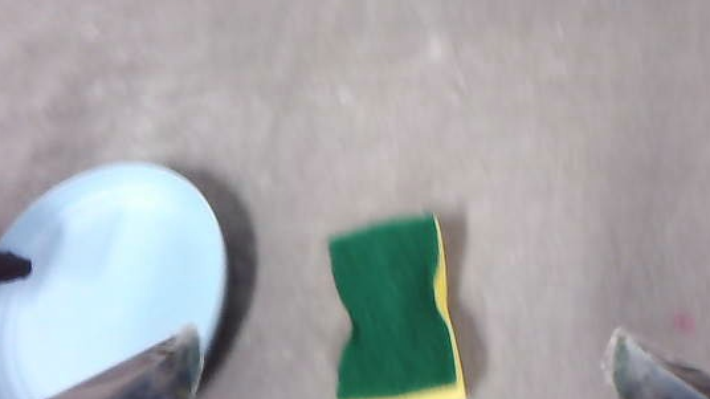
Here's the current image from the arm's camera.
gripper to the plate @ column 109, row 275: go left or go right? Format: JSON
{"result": "left"}
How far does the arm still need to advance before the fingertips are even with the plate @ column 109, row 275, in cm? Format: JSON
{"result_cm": 28.5}
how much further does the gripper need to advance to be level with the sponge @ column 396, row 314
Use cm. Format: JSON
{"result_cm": 17.0}
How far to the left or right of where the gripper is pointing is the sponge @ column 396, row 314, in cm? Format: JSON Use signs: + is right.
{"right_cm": -0.6}
